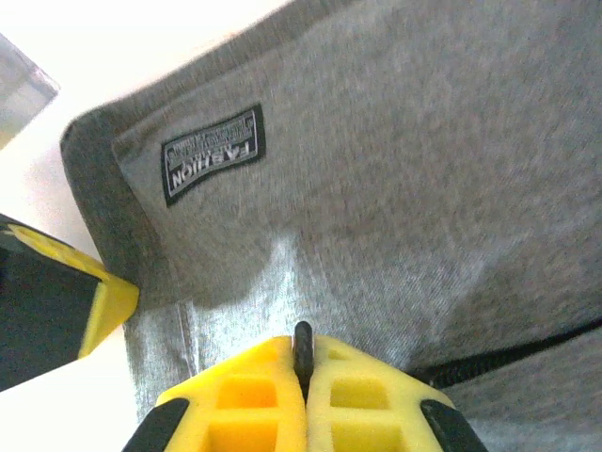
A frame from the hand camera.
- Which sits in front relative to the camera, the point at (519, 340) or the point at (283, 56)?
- That's the point at (519, 340).
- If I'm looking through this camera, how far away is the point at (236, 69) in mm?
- The depth is 181 mm.
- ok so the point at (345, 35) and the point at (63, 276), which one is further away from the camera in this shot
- The point at (345, 35), it's more distant.
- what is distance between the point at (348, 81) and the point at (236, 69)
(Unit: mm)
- 57 mm or so.
